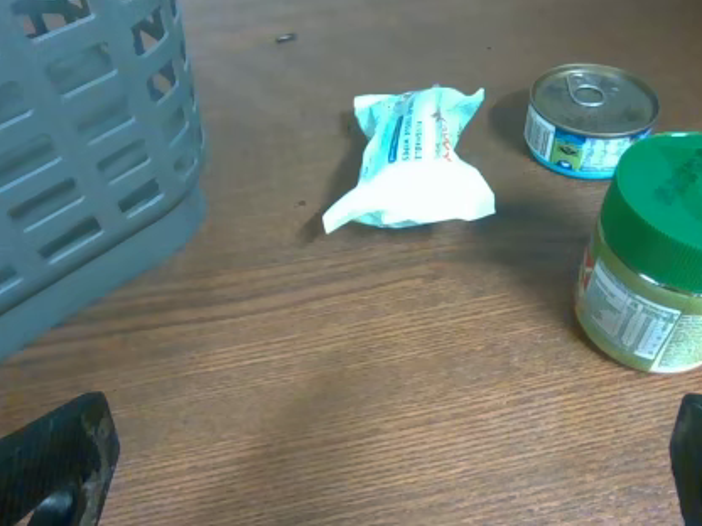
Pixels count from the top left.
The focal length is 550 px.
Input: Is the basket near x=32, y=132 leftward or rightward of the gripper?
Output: Left
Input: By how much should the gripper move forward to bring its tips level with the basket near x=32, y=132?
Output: 126 millimetres
